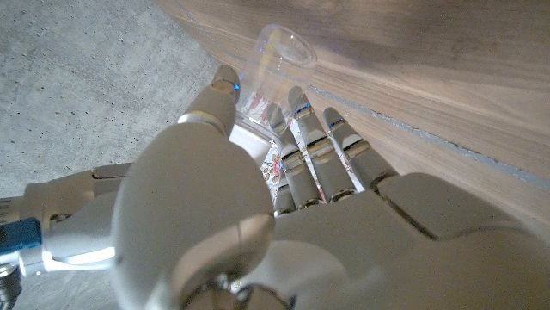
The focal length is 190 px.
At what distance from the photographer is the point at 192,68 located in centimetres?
68.2

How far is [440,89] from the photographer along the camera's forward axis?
14.5 cm

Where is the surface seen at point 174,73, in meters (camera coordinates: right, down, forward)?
(-0.330, -0.271, 0.652)

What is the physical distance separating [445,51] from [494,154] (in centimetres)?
12.0

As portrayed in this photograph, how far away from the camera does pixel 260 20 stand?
232mm

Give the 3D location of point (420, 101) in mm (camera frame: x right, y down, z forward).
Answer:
(134, -49, 171)

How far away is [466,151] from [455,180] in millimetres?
103

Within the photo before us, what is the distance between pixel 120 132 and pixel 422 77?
78.4cm

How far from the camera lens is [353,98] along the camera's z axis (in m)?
0.25

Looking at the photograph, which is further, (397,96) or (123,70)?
(123,70)

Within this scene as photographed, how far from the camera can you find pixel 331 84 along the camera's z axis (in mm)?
261

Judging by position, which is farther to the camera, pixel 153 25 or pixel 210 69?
pixel 210 69

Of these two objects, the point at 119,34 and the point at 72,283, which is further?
the point at 72,283

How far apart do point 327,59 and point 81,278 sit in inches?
46.01

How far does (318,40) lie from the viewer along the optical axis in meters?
0.19

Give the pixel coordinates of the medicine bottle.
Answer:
[277, 63]

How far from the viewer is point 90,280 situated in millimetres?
823

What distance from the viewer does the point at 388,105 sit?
21.4 centimetres
